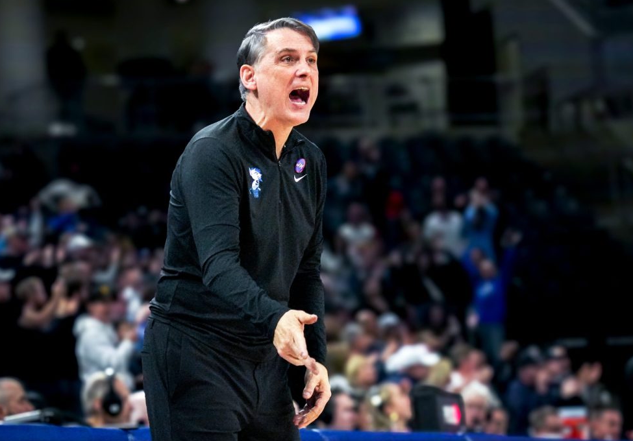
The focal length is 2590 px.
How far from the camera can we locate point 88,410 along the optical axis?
1478 centimetres

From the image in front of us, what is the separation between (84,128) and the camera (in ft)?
105

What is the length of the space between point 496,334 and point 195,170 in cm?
2135

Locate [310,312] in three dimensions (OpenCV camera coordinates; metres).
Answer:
(-0.02, 0.25, 6.89)

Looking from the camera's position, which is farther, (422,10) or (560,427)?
(422,10)

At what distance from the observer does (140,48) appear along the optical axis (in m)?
41.8

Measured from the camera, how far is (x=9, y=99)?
3300 centimetres

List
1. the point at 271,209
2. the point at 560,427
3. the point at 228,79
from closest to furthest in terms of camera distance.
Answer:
1. the point at 271,209
2. the point at 560,427
3. the point at 228,79

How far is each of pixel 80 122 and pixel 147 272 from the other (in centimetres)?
858

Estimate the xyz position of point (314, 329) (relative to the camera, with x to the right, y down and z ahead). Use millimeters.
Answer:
(-5, 290, 6867)

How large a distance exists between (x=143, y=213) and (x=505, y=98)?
28.9 ft

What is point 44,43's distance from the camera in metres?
38.1

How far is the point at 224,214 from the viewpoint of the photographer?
6.15 meters

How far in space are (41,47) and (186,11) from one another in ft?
33.6

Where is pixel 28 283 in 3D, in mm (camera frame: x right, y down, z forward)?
(-2155, 468, 19388)

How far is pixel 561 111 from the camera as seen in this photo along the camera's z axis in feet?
115

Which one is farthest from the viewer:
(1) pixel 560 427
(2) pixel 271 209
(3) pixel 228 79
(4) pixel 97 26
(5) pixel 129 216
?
(4) pixel 97 26

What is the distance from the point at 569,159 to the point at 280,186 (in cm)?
2816

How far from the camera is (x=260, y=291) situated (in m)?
5.99

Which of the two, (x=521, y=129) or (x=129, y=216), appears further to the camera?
(x=521, y=129)

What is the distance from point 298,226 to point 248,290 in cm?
69

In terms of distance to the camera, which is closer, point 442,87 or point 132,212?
point 132,212

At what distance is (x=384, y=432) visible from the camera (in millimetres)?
10600
